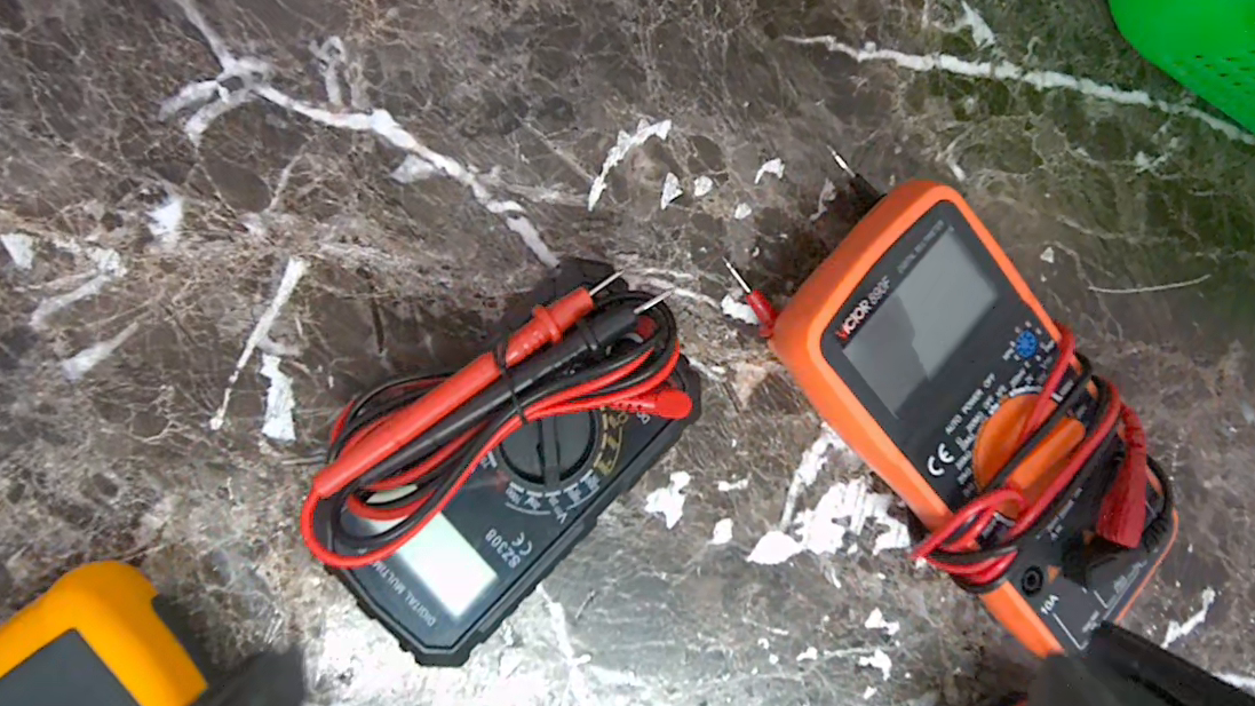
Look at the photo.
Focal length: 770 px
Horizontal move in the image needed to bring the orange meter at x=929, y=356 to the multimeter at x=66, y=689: left.
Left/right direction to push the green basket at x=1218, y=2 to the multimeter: left.
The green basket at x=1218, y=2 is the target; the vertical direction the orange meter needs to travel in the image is up.
